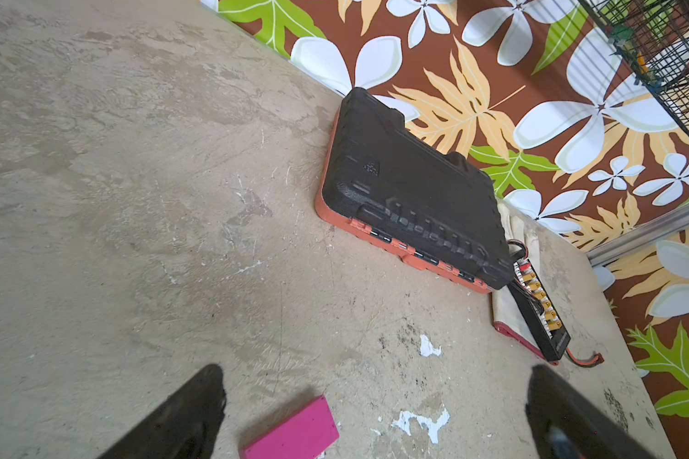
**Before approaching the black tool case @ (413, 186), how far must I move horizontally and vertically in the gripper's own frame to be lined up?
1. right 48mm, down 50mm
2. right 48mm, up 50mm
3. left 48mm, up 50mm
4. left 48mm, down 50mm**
1. right 48mm, down 50mm

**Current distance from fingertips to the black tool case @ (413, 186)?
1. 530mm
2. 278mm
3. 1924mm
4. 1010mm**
2. 278mm

